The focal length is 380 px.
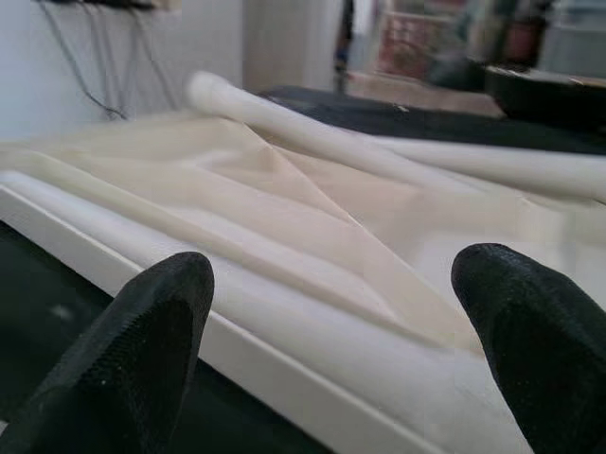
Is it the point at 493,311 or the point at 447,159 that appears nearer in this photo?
the point at 493,311

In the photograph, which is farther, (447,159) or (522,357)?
(447,159)

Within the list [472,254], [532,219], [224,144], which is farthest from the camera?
[224,144]

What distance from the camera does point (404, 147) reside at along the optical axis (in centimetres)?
34.8

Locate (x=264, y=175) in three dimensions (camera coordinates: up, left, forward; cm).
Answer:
(3.9, 3.2, 30.8)

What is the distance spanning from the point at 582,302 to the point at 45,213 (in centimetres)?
25.4

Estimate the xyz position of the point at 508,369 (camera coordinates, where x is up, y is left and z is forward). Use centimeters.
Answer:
(-2.9, -4.1, 7.8)

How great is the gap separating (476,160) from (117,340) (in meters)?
0.339

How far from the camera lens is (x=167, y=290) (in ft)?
0.243

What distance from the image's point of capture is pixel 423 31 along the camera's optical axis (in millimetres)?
1132

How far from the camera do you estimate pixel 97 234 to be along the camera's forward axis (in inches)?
8.08

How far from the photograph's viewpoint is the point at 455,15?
42.45 inches

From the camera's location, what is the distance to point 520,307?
73 millimetres

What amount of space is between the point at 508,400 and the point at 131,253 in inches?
6.76

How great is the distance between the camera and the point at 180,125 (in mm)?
427

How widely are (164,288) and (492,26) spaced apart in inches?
50.28

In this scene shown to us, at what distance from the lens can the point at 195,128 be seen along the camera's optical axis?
0.427 meters

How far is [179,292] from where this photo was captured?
0.256 ft

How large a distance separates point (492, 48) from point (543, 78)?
35.6 cm

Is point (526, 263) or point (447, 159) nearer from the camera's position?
point (526, 263)

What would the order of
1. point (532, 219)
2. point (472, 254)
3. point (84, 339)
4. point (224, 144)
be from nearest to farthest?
1. point (84, 339)
2. point (472, 254)
3. point (532, 219)
4. point (224, 144)

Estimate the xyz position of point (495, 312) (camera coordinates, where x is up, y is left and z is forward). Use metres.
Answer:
(-0.018, -0.040, 0.081)
